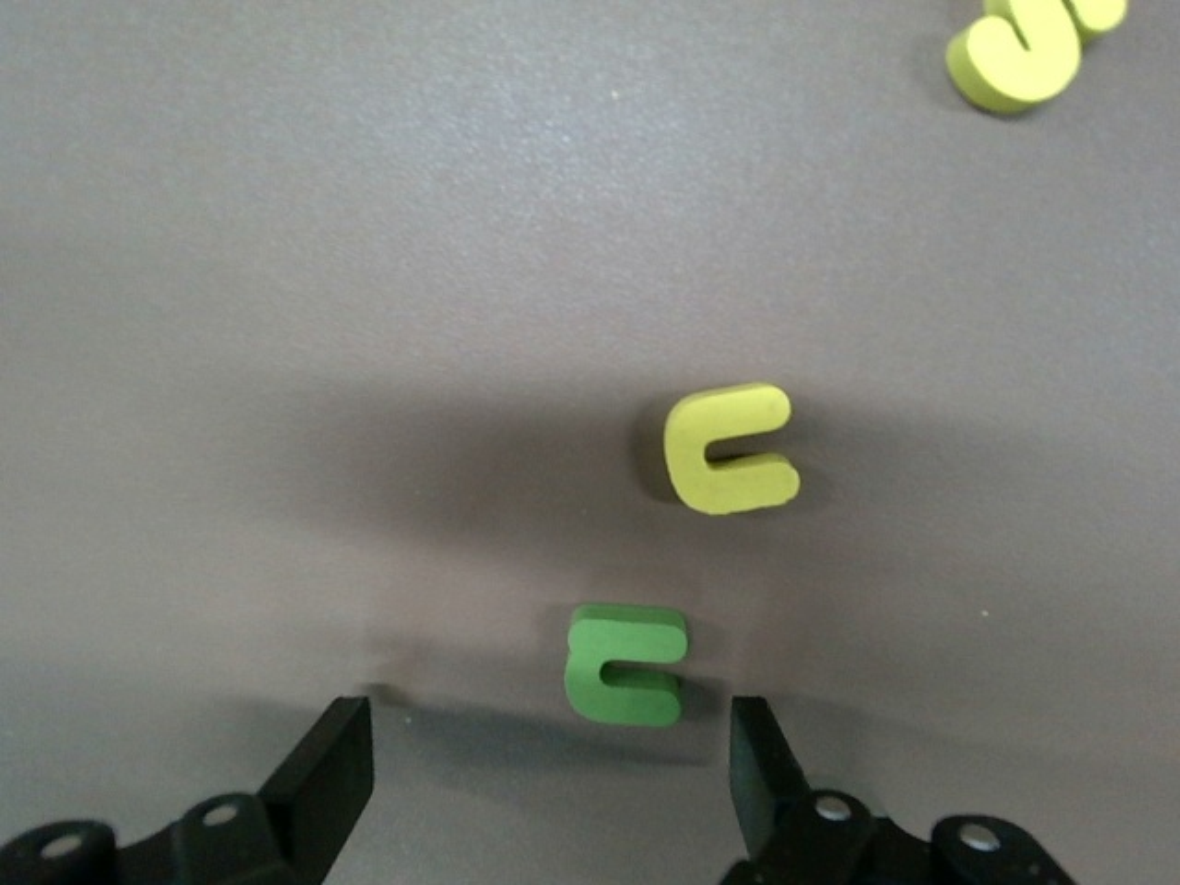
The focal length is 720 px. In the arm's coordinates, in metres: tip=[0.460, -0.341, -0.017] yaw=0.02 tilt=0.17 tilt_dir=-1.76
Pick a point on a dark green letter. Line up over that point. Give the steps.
Dark green letter: at (594, 660)
Going straight down, the gripper lands at: (550, 720)
Gap right in the picture ≈ 0.010 m
Gap up in the picture ≈ 0.024 m
Picture right, in the arm's axes = (cos(yaw), sin(yaw)) = (cos(0.02), sin(0.02)) = (1.000, 0.020)
Picture up, in the arm's axes = (-sin(yaw), cos(yaw)) = (-0.020, 1.000)
Move = gap right · picture right + gap up · picture up = 0.010 · (1.000, 0.020) + 0.024 · (-0.020, 1.000) = (0.010, 0.024) m
Goal = tip + move = (0.460, -0.341) + (0.010, 0.024) = (0.470, -0.317) m
Distance to move = √(0.010² + 0.024²) = 0.026 m
Lined up before the move (within 0.02 m)? 0.026 ≥ 0.02, so no
